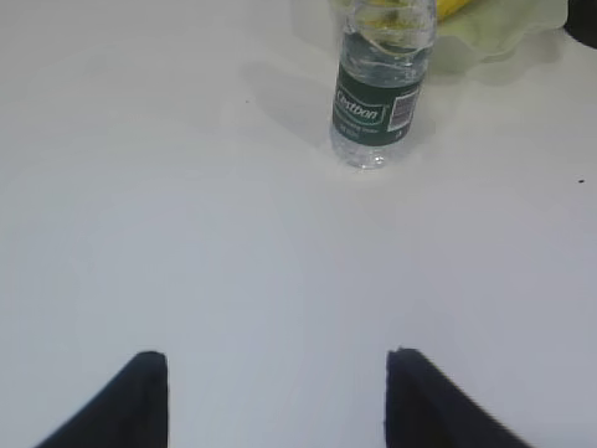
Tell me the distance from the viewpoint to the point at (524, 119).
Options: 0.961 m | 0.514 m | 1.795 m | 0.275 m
0.514 m
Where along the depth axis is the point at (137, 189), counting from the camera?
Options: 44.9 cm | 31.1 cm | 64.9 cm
44.9 cm
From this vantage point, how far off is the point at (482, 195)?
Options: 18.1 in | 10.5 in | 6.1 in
18.1 in
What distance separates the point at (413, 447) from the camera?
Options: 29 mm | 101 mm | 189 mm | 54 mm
101 mm
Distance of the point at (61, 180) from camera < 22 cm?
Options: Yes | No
No
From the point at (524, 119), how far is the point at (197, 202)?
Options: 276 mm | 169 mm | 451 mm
276 mm
